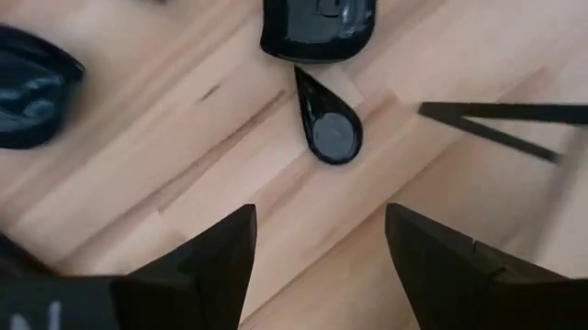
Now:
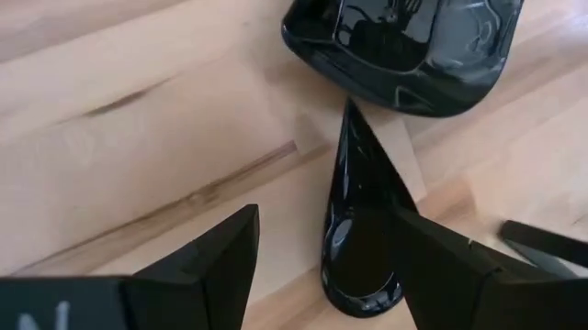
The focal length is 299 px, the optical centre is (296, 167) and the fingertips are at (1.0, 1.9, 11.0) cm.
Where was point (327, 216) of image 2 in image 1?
[303, 123]
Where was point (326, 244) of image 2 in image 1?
[308, 135]
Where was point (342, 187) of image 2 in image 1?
[307, 107]
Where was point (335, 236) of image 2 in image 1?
[314, 128]
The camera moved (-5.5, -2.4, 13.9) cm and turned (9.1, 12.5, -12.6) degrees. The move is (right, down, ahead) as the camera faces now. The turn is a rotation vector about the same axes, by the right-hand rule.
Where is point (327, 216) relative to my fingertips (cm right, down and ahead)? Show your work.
In image 1: (303, 123)
Lens distortion: small
With the camera's turn undone = (303, 123) rotated by (-9.1, -12.5, 12.6) degrees = (242, 166)
Disparity in x = 242 − 327 = -85 px
Pixels from centre = 242 − 296 = -54 px
Depth = (focal length × move right − pixels from centre × move ahead) ÷ disparity = (299 × (-5.5) − (-54) × 13.9) ÷ (-85) = (-1644.5 − (-750.6)) ÷ (-85) = -893.9 ÷ (-85) = 10.5 cm
Right of the camera = (x − centre x) × depth ÷ focal length = (327 − 296) × 10.5 ÷ 299 = 1.1 cm
Down from the camera = (y − centre y) × depth ÷ focal length = (216 − 167) × 10.5 ÷ 299 = 1.7 cm
Offset = (right, down, depth) − fingertips = (1.1, 1.7, 10.5) − (1.0, 1.9, 11.0) = (0.1, -0.2, -0.5) cm
Between the fingers? yes
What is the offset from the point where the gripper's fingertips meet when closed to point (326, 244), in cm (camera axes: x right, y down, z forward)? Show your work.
In image 1: (308, 135)
Lens distortion: small
With the camera's turn undone = (308, 135) rotated by (-9.1, -12.5, 12.6) degrees = (244, 178)
Disparity in x = 244 − 326 = -82 px
Pixels from centre = 244 − 296 = -52 px
Depth = (focal length × move right − pixels from centre × move ahead) ÷ disparity = (299 × (-5.5) − (-52) × 13.9) ÷ (-82) = (-1644.5 − (-722.8)) ÷ (-82) = -921.7 ÷ (-82) = 11.2 cm
Right of the camera = (x − centre x) × depth ÷ focal length = (326 − 296) × 11.2 ÷ 299 = 1.1 cm
Down from the camera = (y − centre y) × depth ÷ focal length = (244 − 167) × 11.2 ÷ 299 = 2.9 cm
Offset = (right, down, depth) − fingertips = (1.1, 2.9, 11.2) − (1.0, 1.9, 11.0) = (0.1, 1.0, 0.2) cm
Between the fingers? yes
